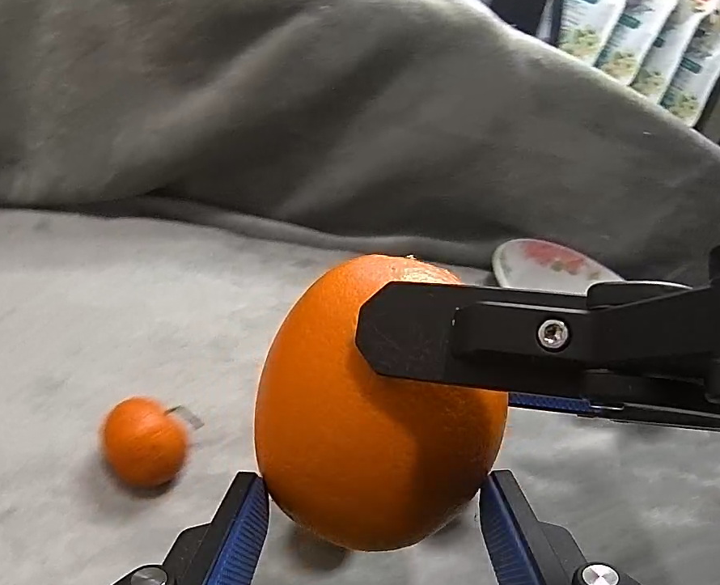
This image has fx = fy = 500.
(1) In this picture, how far from the camera is the spot at pixel 599,371? Roughly is fine.
Solution: 7 cm
(2) please estimate depth for the spot at pixel 12,514
Roughly is fine.
Solution: 14 cm
(3) Which is nearer to the camera, would you say: the spot at pixel 340,363 or the spot at pixel 165,134?
Solution: the spot at pixel 340,363
(4) Check which of the spot at pixel 402,220 and the spot at pixel 227,351 is farther from the camera.
Solution: the spot at pixel 402,220
